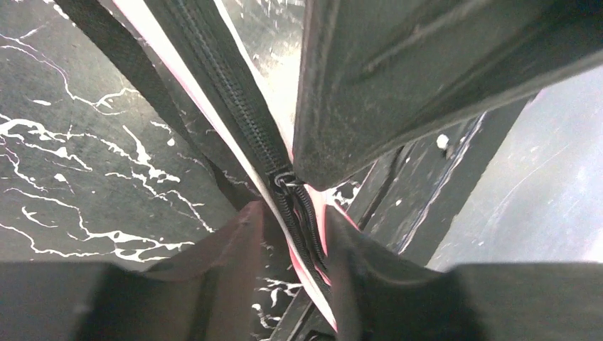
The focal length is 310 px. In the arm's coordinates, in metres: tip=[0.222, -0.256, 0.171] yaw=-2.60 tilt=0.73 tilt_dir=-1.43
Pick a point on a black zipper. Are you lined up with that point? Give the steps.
Black zipper: pixel (269, 147)
Spot straight below the gripper: (291, 210)
Gap right in the picture ≈ -0.020 m
Gap up in the picture ≈ 0.037 m
Picture right, in the arm's axes = (cos(yaw), sin(yaw)) = (cos(-2.60), sin(-2.60)) = (-0.857, -0.516)
Picture up, in the arm's axes = (-sin(yaw), cos(yaw)) = (0.516, -0.857)
Move = gap right * picture right + gap up * picture up = -0.020 * (-0.857, -0.516) + 0.037 * (0.516, -0.857) = (0.036, -0.021) m
Goal = tip + move = (0.222, -0.256) + (0.036, -0.021) = (0.258, -0.277) m
Length of the move = sqrt(0.036^2 + (-0.021)^2) = 0.042 m
Lined up (within 0.02 m)? 0.042 >= 0.02, so no
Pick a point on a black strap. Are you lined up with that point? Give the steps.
Black strap: pixel (109, 35)
Spot straight below the gripper: (291, 210)
Gap right in the picture ≈ -0.097 m
Gap up in the picture ≈ 0.100 m
Picture right, in the arm's axes = (cos(yaw), sin(yaw)) = (cos(-2.60), sin(-2.60)) = (-0.857, -0.516)
Picture up, in the arm's axes = (-sin(yaw), cos(yaw)) = (0.516, -0.857)
Move = gap right * picture right + gap up * picture up = -0.097 * (-0.857, -0.516) + 0.100 * (0.516, -0.857) = (0.135, -0.036) m
Goal = tip + move = (0.222, -0.256) + (0.135, -0.036) = (0.357, -0.292) m
Length of the move = sqrt(0.135^2 + (-0.036)^2) = 0.140 m
Lined up (within 0.02 m)? 0.140 >= 0.02, so no
